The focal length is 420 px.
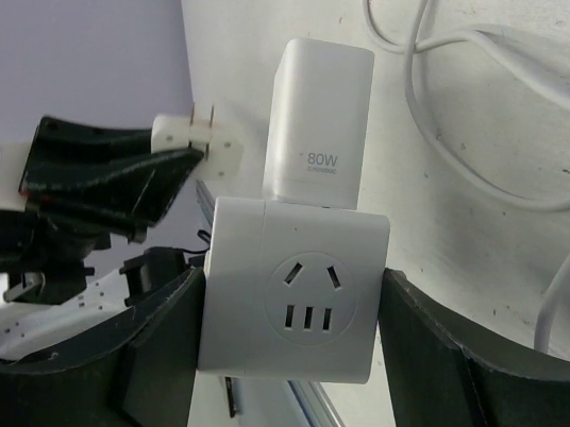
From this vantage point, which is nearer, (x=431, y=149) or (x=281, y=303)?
(x=281, y=303)

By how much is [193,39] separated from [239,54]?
25.5 cm

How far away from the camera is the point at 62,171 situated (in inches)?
12.01

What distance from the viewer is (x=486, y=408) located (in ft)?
0.203

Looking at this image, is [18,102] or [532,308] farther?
[18,102]

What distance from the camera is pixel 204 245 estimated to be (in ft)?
3.073

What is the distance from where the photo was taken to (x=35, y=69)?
2.241ft

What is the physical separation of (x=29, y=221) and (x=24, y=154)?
2.89 inches

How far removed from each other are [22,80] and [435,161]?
724mm

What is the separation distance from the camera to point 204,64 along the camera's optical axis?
1.988ft

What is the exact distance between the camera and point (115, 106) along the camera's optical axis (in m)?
0.749

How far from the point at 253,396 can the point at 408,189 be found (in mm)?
618

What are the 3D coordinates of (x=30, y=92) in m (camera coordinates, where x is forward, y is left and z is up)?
(0.693, 0.416, 0.197)

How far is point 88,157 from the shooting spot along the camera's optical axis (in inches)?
12.38

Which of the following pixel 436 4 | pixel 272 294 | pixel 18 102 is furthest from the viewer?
pixel 18 102

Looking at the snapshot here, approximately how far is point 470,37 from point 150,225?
26.5 centimetres

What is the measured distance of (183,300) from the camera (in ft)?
0.378

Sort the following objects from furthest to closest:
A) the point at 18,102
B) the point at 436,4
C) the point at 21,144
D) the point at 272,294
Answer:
the point at 18,102, the point at 21,144, the point at 436,4, the point at 272,294

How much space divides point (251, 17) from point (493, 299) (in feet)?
1.056

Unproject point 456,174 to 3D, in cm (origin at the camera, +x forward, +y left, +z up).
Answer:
(17.2, -7.1, 1.6)

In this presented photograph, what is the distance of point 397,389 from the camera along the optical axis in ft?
0.384

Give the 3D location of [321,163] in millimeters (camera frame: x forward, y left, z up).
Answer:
(139, -12, 17)

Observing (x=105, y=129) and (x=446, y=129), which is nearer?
(x=446, y=129)
